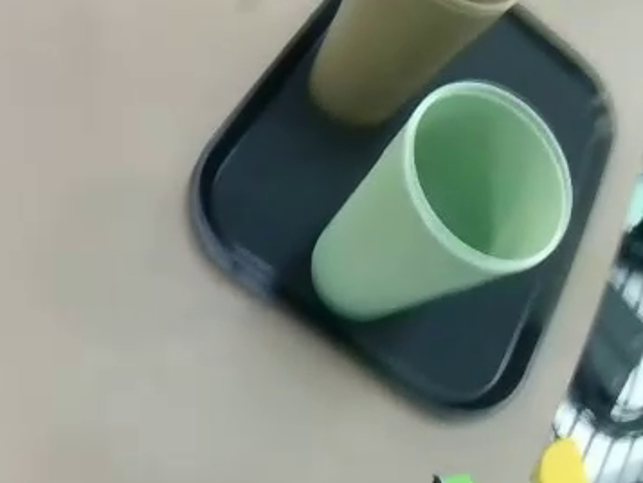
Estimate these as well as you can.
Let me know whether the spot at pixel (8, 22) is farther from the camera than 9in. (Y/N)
Y
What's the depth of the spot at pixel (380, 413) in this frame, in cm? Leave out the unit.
40.6
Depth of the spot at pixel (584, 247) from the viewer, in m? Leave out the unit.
0.499
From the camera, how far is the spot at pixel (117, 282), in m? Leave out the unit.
0.374
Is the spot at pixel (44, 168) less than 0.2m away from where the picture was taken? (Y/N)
N
